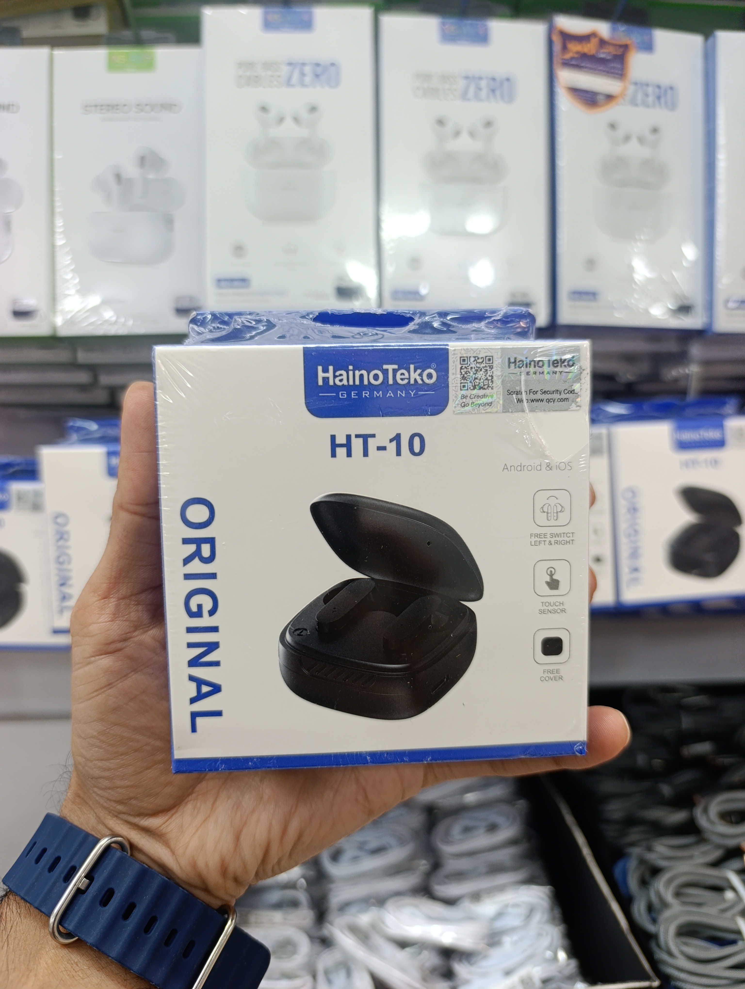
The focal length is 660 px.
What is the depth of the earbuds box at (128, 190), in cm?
43.5
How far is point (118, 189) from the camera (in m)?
0.415
